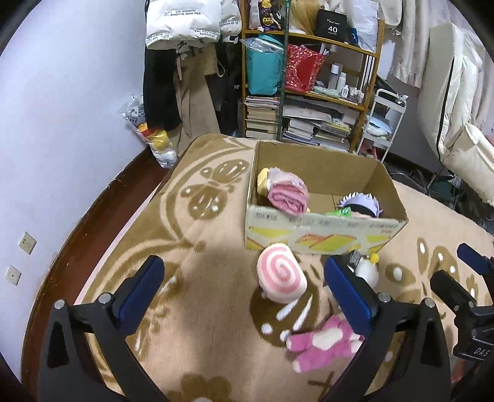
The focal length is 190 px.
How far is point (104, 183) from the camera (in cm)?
89.5
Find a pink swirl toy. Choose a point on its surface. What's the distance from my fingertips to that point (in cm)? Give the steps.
Where the fingertips would meet: pixel (244, 251), depth ≈ 13.1 cm
Pink swirl toy: pixel (282, 272), depth ≈ 23.0 cm
Ahead = object depth - fingertip depth = 23.0 - 13.1 = 9.9 cm
Right of the fingertips ≈ 4.9 cm
Down from the fingertips ≈ 5.6 cm
Distance = √(ahead² + right² + down²) = √(9.9² + 4.9² + 5.6²) = 12.4 cm
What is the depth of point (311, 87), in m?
0.834
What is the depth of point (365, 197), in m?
0.301
